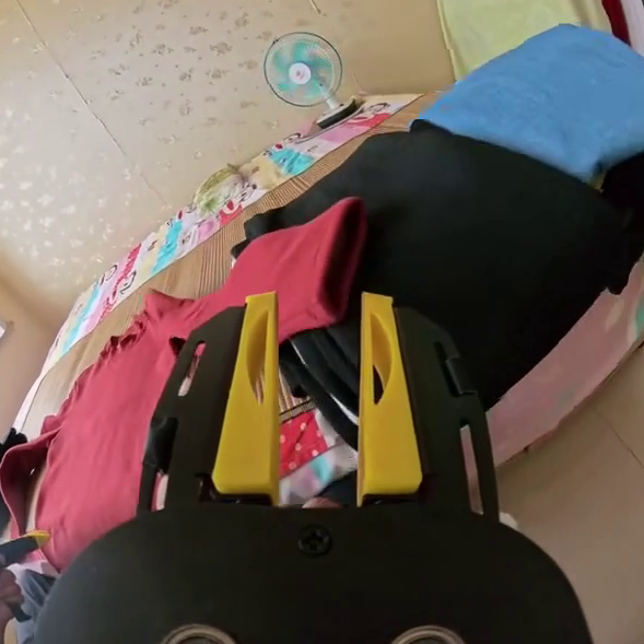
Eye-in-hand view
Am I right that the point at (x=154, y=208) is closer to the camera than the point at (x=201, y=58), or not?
no
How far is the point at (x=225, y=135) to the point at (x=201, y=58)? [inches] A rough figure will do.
It comes to 17 inches.
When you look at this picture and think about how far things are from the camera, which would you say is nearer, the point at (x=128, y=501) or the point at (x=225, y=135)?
The point at (x=128, y=501) is closest.
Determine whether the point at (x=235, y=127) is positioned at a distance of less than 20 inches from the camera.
no
